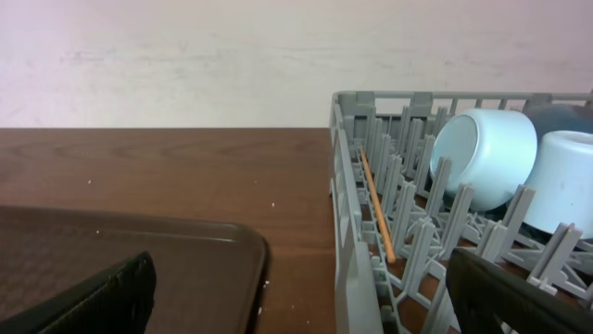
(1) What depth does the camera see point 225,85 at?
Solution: 0.590 meters
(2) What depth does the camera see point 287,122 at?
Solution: 0.621 meters
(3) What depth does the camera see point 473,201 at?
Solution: 0.319 meters
